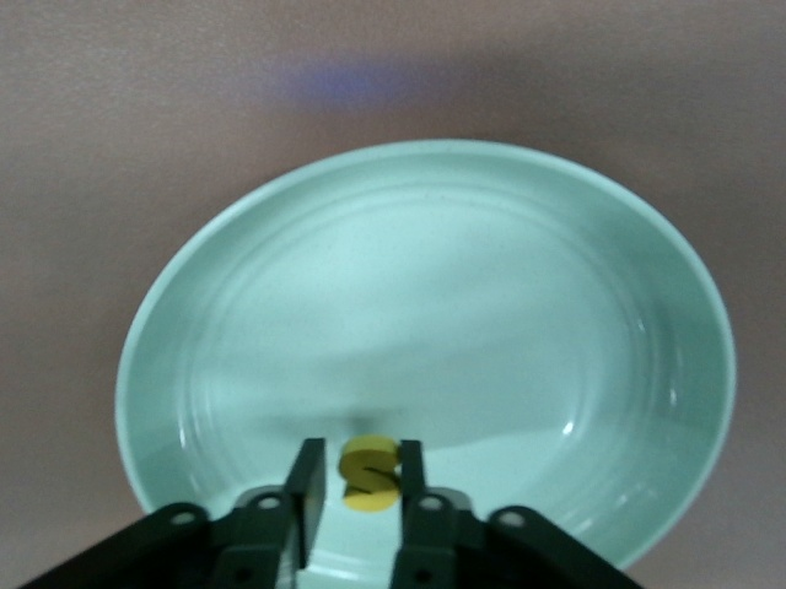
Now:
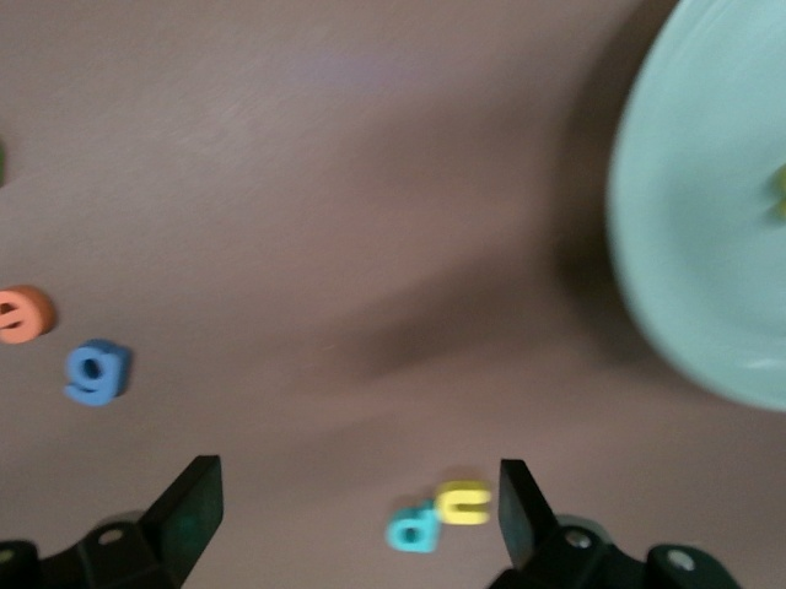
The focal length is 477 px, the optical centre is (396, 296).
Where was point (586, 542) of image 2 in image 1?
on the gripper
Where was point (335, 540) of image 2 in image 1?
out of view
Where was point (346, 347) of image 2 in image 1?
out of view
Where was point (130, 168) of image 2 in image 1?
out of view
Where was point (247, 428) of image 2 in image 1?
out of view
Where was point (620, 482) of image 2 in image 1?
out of view
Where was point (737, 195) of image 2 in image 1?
[309, 425]
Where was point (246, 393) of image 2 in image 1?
out of view
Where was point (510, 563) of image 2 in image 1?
on the gripper
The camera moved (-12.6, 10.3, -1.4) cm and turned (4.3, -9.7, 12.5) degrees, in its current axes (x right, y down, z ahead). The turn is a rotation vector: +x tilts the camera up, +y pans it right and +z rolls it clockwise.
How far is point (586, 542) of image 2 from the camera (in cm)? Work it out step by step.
Match in image 1: it moves with the camera, so can't triangulate
Depth ≈ 10.2 cm
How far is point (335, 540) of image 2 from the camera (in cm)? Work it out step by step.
Match in image 1: out of view, so can't triangulate
Depth ≈ 26.7 cm
